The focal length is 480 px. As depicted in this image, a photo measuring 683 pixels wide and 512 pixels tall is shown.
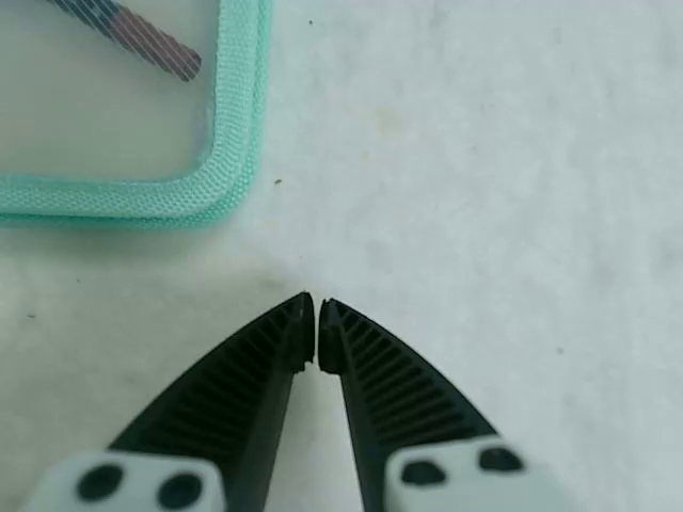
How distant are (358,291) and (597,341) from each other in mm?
73

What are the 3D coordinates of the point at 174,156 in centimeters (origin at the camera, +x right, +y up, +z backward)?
(-5.8, 3.3, -15.8)

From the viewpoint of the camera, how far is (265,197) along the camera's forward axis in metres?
0.155

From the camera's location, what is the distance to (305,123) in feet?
0.521

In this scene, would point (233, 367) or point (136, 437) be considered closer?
point (136, 437)

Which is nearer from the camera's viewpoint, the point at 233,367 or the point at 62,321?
the point at 233,367

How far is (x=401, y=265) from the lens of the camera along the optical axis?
0.495 ft

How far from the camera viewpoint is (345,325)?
12.2 centimetres

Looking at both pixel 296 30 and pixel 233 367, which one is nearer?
pixel 233 367

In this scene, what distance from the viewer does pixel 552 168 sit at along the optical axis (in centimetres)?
15.4

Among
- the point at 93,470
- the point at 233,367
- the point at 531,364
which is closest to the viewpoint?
the point at 93,470

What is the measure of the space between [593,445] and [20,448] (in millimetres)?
170

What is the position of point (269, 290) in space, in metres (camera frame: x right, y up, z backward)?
(-0.026, -0.011, -0.151)

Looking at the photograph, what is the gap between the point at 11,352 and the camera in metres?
0.149

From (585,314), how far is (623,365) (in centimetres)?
1.8

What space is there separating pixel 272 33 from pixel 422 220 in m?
0.082

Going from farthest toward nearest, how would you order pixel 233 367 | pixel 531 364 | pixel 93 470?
pixel 531 364 → pixel 233 367 → pixel 93 470

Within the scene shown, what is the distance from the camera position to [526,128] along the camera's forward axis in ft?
0.513

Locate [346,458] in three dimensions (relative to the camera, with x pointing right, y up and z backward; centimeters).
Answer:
(-0.2, -6.0, -14.2)

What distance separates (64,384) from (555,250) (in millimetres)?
156

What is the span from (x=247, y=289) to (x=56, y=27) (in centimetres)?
11.4

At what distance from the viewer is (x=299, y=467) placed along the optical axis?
14.2cm

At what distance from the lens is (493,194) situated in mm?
153
